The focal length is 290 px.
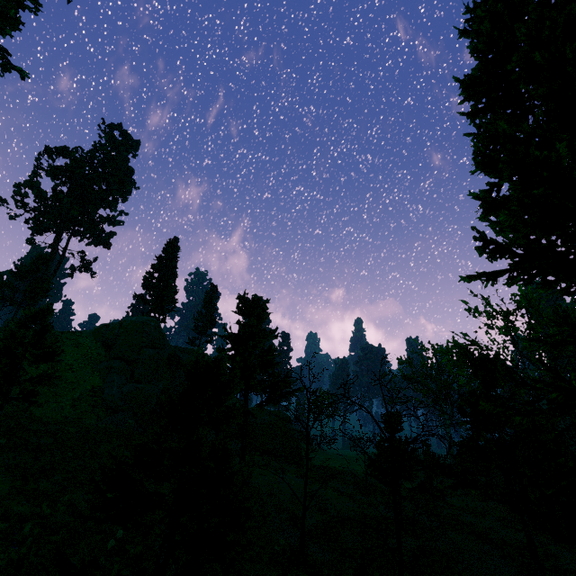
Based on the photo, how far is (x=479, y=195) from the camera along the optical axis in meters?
9.98

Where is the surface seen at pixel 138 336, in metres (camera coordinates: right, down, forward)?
(-14.74, 4.74, 28.33)

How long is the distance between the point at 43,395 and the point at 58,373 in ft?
7.57

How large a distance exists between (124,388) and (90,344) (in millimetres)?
7198

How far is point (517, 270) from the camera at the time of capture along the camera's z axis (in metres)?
9.28

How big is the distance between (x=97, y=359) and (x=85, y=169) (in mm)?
38523

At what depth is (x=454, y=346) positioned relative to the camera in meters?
16.5

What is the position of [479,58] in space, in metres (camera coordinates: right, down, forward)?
(7.85, -9.44, 11.83)

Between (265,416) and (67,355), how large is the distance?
780 inches

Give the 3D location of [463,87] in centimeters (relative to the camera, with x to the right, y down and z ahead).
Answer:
(757, -866, 1246)

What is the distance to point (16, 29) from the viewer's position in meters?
21.8

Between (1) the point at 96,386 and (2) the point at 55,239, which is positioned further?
(2) the point at 55,239

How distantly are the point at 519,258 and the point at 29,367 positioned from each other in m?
32.5

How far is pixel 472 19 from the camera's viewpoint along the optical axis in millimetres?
14117

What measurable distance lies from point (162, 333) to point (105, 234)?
29.9 m

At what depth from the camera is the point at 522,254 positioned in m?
9.20

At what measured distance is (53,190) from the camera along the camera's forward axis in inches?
1833

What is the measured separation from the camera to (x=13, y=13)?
21.1 metres

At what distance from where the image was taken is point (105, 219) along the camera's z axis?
48.2 metres
